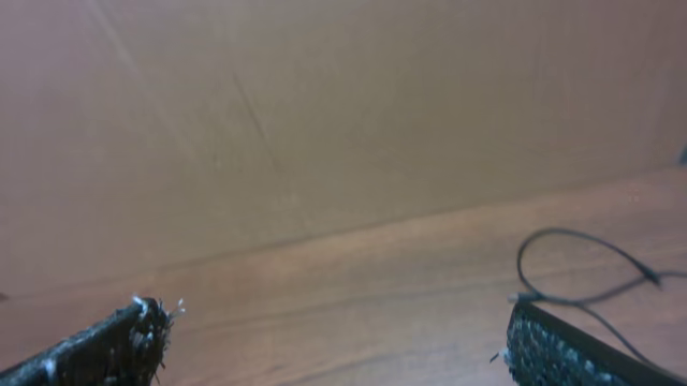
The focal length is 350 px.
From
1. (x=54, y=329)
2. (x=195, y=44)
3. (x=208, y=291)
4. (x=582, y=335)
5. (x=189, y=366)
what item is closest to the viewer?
(x=582, y=335)

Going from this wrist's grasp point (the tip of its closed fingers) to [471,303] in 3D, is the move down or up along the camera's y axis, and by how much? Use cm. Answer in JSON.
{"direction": "down", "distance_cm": 13.2}

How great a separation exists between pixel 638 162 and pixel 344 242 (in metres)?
0.530

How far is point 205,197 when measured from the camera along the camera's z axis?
2.160 feet

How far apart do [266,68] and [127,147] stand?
0.293 meters

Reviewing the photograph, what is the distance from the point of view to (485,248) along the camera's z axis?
579mm

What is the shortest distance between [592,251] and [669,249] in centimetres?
9.1

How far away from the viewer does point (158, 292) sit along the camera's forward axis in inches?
29.18

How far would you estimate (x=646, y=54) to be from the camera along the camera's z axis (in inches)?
18.68

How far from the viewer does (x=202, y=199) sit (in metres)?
0.661

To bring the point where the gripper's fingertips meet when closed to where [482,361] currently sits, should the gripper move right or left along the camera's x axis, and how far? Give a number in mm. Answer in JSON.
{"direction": "right", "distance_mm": 184}

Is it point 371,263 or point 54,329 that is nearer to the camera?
point 371,263

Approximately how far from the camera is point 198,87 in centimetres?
52.3

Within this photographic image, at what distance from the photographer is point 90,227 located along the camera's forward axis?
2.350ft

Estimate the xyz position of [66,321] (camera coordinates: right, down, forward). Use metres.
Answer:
(-0.605, 0.286, 0.760)

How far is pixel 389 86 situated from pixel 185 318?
56.1cm

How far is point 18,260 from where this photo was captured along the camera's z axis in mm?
789

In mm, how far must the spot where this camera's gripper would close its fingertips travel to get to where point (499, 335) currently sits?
458

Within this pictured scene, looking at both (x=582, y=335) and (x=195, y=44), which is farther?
(x=195, y=44)

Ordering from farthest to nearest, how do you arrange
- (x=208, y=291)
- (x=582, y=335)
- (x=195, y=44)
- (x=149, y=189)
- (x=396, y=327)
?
(x=208, y=291), (x=149, y=189), (x=396, y=327), (x=195, y=44), (x=582, y=335)

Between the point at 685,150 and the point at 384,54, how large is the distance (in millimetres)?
528

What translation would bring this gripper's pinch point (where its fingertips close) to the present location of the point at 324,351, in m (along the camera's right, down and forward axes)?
(-0.024, 0.208, 0.432)

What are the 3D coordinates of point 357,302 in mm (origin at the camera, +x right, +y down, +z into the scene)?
(29, 184, 573)

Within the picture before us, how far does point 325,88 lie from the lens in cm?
52.0

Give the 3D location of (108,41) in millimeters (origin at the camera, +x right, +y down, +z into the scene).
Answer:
(-325, -211, 484)

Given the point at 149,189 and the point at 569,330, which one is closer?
the point at 569,330

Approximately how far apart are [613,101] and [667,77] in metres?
0.067
